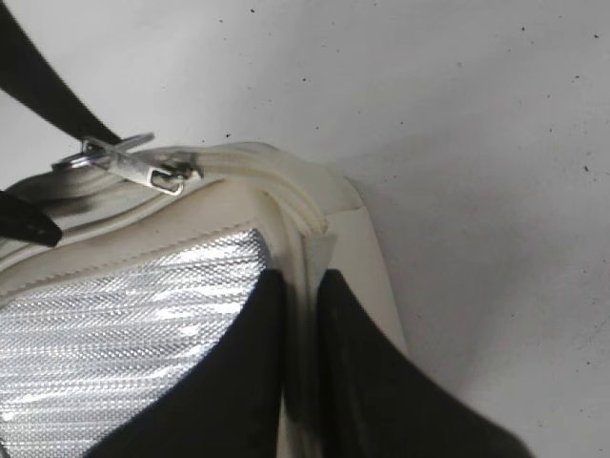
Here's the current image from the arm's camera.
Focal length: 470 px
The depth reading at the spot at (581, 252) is twenty-one centimetres.
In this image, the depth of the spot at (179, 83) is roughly twenty-seven centimetres.
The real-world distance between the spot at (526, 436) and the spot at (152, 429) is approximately twenty-two centimetres.
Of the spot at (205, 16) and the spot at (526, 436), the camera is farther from the spot at (205, 16).
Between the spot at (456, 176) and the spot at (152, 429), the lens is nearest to the spot at (152, 429).
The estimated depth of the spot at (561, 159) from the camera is twenty-one centimetres.
